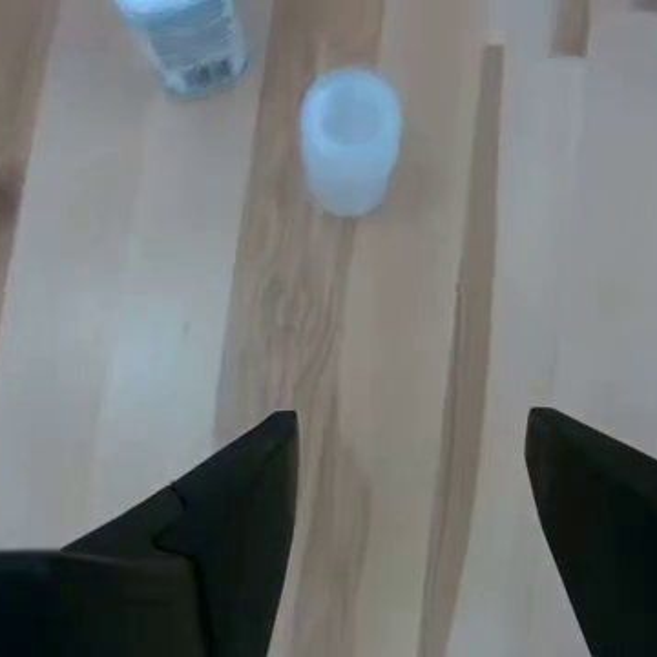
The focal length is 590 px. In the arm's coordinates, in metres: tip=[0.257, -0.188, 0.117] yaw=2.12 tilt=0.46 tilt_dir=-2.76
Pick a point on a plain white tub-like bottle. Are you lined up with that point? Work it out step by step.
Plain white tub-like bottle: pixel (349, 112)
Spot straight below the gripper: (358, 417)
Error right in the picture ≈ -0.007 m
Error up in the picture ≈ 0.096 m
Picture right, in the arm's axes = (cos(yaw), sin(yaw)) = (cos(2.12), sin(2.12)) = (-0.522, 0.853)
Picture up, in the arm's axes = (-sin(yaw), cos(yaw)) = (-0.853, -0.522)
Move = error right · picture right + error up · picture up = -0.007 · (-0.522, 0.853) + 0.096 · (-0.853, -0.522) = (-0.078, -0.056) m
Goal = tip + move = (0.257, -0.188) + (-0.078, -0.056) = (0.179, -0.244) m
Length of the move = √((-0.078)² + (-0.056)²) = 0.096 m
Lined up (within 0.02 m)? 0.096 ≥ 0.02, so no
